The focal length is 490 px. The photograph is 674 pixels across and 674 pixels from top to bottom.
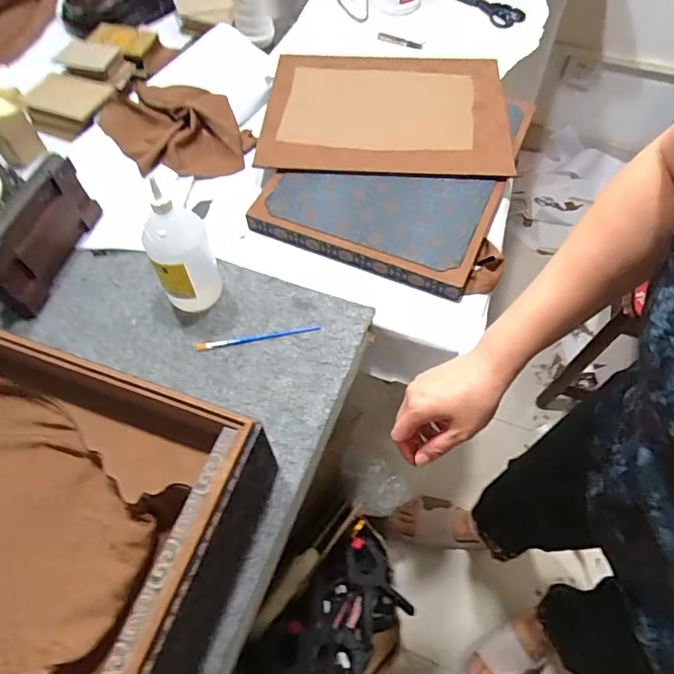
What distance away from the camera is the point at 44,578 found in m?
0.47

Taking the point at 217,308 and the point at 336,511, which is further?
the point at 336,511

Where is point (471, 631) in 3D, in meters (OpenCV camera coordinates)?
(0.304, 0.667, 1.124)

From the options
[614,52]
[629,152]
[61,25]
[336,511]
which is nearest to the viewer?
[336,511]

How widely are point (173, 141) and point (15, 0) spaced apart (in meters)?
0.82

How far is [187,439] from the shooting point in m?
0.50

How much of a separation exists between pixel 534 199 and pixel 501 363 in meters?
1.63

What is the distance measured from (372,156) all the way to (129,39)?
2.295ft

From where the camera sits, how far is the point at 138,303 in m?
0.71

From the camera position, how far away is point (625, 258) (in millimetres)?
395

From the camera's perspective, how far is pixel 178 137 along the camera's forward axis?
2.887ft

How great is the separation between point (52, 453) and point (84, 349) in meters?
0.18

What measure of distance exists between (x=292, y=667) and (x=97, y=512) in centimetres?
53.7

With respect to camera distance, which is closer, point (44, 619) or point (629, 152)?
point (44, 619)

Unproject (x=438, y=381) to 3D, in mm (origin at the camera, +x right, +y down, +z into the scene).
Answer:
(98, 43, 475)

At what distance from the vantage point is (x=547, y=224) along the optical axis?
5.867 ft

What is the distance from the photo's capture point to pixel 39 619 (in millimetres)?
448

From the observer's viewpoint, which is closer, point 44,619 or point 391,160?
point 44,619

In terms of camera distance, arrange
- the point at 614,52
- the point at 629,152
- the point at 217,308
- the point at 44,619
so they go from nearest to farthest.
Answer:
the point at 44,619 → the point at 217,308 → the point at 614,52 → the point at 629,152

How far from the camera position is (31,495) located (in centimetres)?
50.3

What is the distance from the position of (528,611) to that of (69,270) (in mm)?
1176

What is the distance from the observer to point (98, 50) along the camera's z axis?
3.163ft

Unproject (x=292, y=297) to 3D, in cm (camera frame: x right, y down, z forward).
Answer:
(-6.3, -5.6, 70.1)
